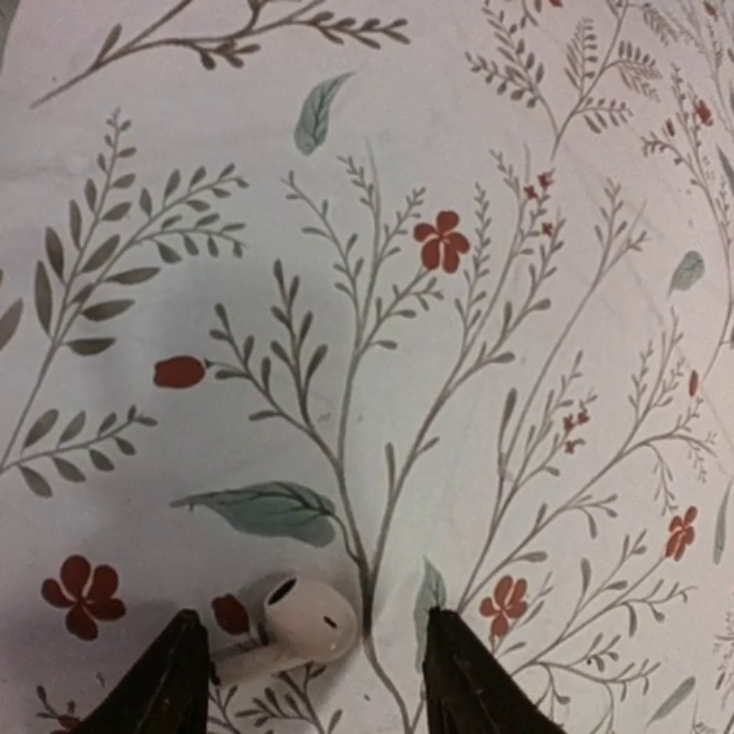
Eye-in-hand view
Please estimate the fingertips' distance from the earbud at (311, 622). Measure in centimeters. 0.5
